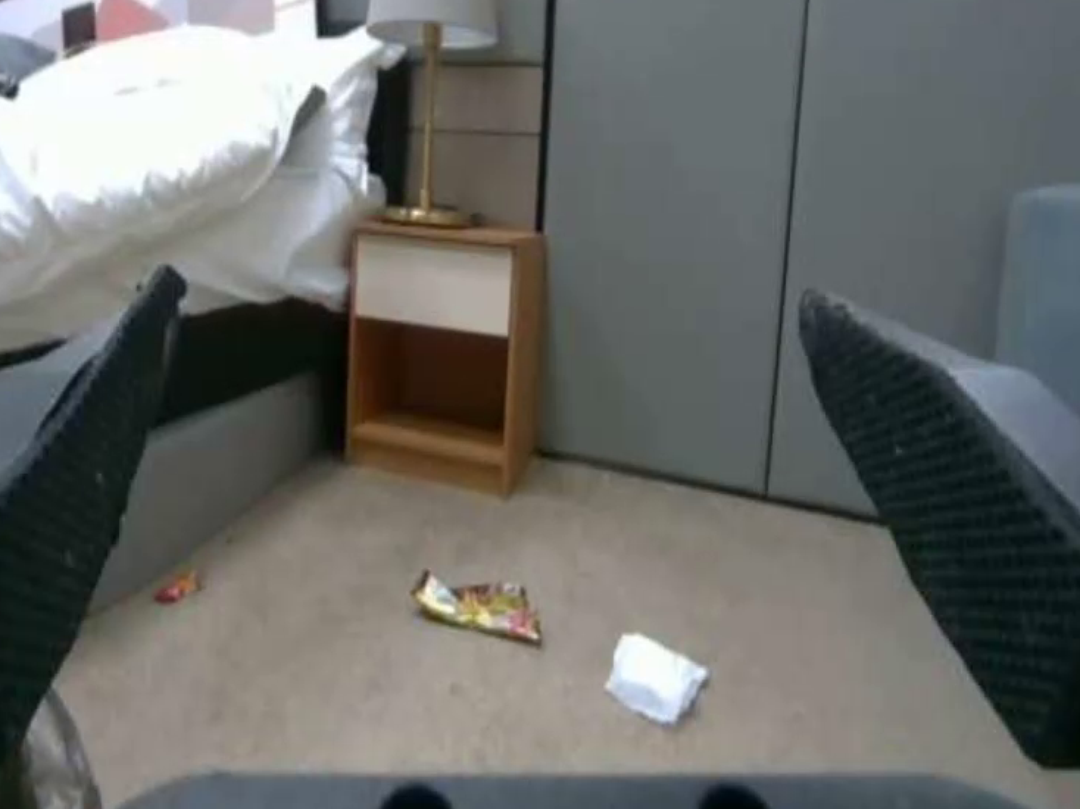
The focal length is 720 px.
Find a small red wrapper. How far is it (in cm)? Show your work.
Location: (498, 609)
Edges: (414, 587), (537, 617)
Size in pixels = √((537 - 414)² + (617 - 587)²) = 127 px
True size ≈ 19.2 cm
Depth = focal length · true size / size in pixels = 720 · 19.2 / 127 = 108.9 cm
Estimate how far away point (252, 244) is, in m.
1.295
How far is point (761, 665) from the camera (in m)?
1.040
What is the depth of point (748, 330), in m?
1.626
